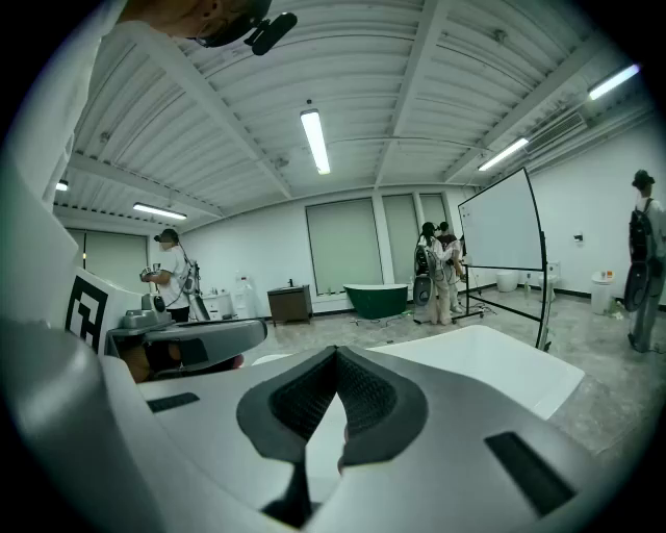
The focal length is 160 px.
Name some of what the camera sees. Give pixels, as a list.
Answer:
- tub [488,363]

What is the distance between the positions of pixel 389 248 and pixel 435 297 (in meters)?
2.26

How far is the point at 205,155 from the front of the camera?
2322 mm

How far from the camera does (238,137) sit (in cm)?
203.0

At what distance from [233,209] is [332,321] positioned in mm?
4823

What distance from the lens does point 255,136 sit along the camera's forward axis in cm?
238.4

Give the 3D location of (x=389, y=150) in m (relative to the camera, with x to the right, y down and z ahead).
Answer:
(1.270, -2.678, 3.066)

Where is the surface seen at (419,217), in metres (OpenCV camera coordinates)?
(2.756, -1.583, 4.630)

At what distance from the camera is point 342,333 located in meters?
3.28

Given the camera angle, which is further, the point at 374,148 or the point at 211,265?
the point at 211,265

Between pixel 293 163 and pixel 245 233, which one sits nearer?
pixel 293 163

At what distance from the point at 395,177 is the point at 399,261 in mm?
2706

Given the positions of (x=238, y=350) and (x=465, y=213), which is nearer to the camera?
(x=238, y=350)

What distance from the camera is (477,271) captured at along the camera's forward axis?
12.640ft

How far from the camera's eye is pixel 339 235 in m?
4.75

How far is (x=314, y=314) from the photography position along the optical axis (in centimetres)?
463.7

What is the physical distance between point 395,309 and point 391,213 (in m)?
3.03

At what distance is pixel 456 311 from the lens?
293.3 centimetres
